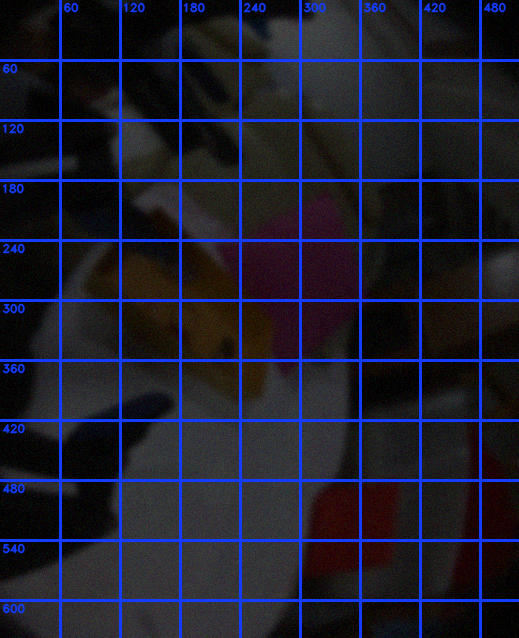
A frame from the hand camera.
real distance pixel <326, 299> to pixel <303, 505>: 60.6 cm
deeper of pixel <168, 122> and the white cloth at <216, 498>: The white cloth at <216, 498>
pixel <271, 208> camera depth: 61.5 cm
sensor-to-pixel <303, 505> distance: 55.8 cm
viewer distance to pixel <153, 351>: 37.6 cm
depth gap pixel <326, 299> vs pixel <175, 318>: 19.1 cm
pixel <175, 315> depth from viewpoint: 42.6 cm
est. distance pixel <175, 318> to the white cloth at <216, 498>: 33.9 cm
